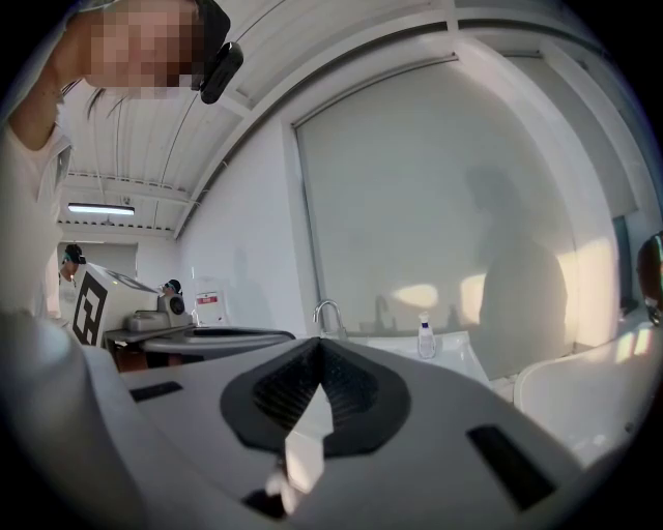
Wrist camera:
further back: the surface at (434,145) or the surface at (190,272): the surface at (190,272)
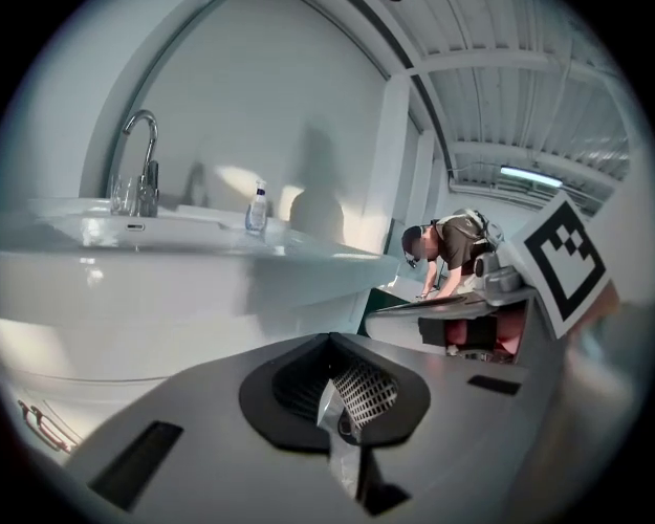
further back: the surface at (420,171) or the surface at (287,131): the surface at (420,171)
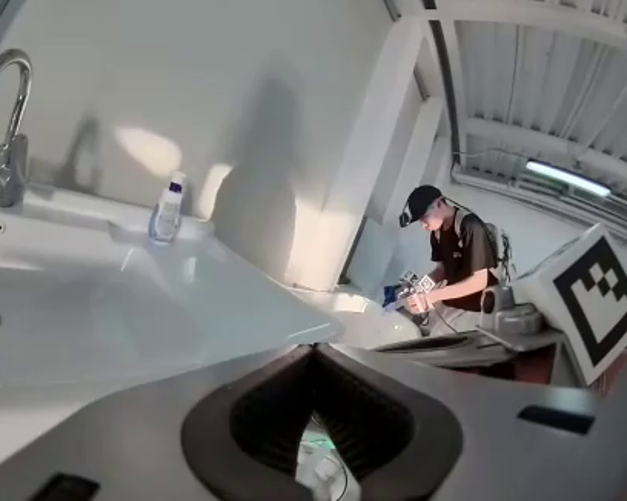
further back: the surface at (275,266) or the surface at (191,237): the surface at (275,266)
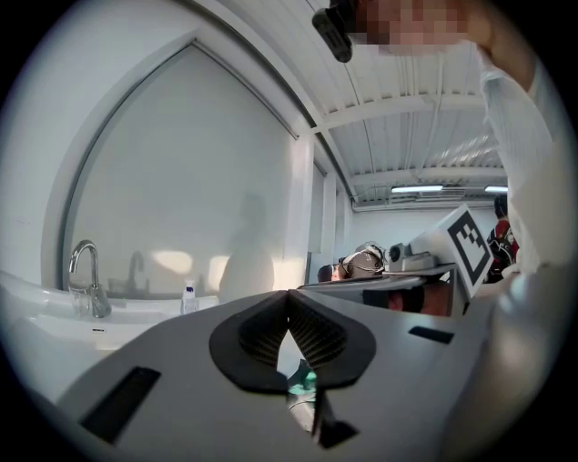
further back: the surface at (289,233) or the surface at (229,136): the surface at (289,233)
